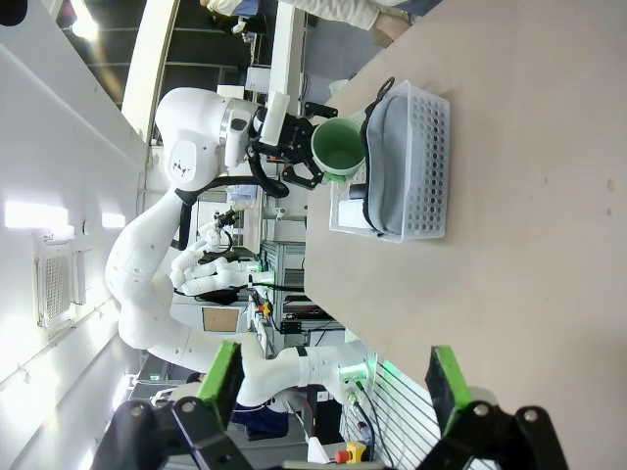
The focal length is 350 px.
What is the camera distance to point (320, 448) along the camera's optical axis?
103.3cm

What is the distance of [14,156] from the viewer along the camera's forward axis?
1.65 m

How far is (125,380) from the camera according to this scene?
13.172ft

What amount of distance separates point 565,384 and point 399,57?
1.903ft

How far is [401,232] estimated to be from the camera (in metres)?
0.43

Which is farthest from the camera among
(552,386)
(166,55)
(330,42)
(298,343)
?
(166,55)

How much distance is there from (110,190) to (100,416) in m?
2.65

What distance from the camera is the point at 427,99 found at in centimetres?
42.3

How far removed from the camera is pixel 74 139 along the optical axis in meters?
2.56

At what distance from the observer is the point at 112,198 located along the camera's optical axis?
383.7cm

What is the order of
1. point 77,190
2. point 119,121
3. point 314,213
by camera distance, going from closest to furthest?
point 314,213
point 77,190
point 119,121

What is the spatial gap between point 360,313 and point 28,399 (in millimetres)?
2460

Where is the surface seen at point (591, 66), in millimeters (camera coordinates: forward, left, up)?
(219, -251, 160)

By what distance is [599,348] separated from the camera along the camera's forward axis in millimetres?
220

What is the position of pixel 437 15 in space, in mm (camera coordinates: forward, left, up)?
(451, -194, 356)

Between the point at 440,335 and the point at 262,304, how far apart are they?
88.88 inches

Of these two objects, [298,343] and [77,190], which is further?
[77,190]

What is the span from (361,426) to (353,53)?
2.73 meters

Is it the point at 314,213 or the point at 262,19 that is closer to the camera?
the point at 314,213

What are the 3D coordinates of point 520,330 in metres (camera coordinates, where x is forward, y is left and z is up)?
(0.316, -0.215, -0.092)

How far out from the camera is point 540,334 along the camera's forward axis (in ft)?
0.95

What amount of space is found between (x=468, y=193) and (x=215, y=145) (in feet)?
1.29

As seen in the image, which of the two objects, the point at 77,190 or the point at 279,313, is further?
the point at 77,190
